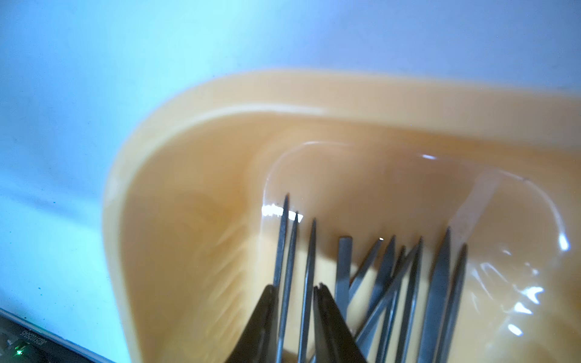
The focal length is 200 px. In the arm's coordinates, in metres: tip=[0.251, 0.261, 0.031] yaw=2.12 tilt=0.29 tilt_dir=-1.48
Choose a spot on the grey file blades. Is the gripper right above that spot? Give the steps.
Grey file blades: pixel (342, 267)
Spot straight below the gripper: (302, 264)
Gap right in the image ≈ 0.022 m
Gap up in the image ≈ 0.004 m
Image right, in the arm's axes = (cos(yaw), sin(yaw)) = (cos(2.12), sin(2.12)) = (-0.522, 0.853)
Image up, in the arm's axes = (-sin(yaw), cos(yaw)) = (-0.853, -0.522)
Move = gap right * image right + gap up * image up = 0.022 * (-0.522, 0.853) + 0.004 * (-0.853, -0.522) = (-0.015, 0.017) m
Goal = tip + move = (0.251, 0.261) + (-0.015, 0.017) = (0.236, 0.278) m
Length of the move = sqrt((-0.015)^2 + 0.017^2) = 0.023 m
Lined up (within 0.02 m)? 0.023 >= 0.02, so no
